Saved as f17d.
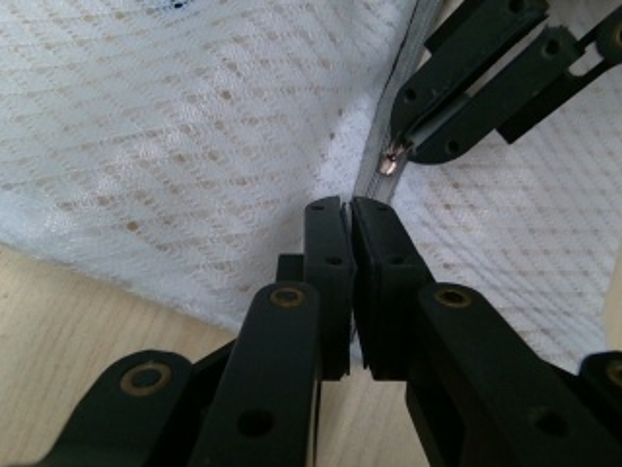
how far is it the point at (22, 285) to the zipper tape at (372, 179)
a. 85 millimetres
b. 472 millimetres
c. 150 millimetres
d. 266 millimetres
a
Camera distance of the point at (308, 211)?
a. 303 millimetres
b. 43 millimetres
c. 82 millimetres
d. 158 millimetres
c
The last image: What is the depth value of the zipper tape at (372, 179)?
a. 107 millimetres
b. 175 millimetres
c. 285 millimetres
a
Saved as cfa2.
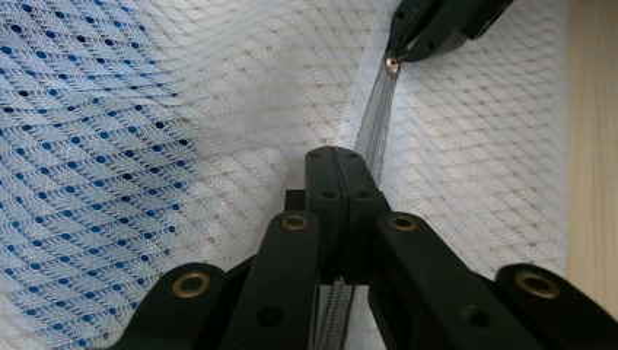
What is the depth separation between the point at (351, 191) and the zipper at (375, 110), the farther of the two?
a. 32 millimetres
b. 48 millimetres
a
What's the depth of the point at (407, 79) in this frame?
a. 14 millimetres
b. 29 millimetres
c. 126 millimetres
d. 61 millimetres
c
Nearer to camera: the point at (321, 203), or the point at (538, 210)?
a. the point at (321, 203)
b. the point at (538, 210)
a
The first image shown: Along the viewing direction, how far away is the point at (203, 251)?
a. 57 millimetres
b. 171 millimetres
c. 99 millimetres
c
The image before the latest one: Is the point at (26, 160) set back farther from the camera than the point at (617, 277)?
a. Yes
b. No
b
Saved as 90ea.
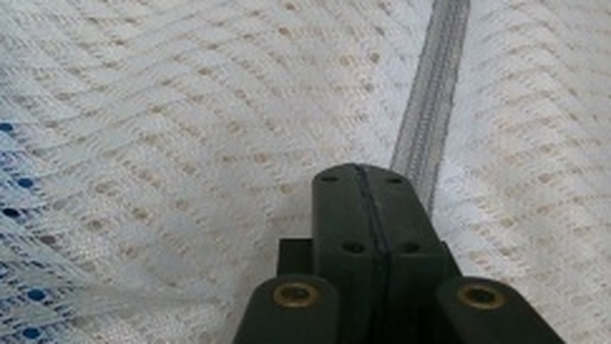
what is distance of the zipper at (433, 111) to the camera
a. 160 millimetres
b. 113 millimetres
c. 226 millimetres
b
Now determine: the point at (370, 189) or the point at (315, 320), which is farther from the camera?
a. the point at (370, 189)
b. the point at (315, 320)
a
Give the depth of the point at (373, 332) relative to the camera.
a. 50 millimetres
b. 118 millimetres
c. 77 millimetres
c
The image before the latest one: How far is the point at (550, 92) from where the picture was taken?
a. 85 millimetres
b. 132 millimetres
b
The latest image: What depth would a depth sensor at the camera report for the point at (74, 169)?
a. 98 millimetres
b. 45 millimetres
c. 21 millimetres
a
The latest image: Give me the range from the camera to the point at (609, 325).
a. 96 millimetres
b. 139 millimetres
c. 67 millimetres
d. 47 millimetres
a
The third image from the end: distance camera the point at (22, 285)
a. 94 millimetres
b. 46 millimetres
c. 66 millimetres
a
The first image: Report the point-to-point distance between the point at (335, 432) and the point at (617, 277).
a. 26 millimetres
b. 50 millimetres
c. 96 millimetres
c
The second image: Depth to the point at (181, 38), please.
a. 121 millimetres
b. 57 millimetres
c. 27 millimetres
a
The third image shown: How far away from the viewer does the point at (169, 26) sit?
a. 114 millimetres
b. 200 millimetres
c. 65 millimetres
a
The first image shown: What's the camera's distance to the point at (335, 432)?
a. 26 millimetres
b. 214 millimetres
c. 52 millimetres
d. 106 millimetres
d
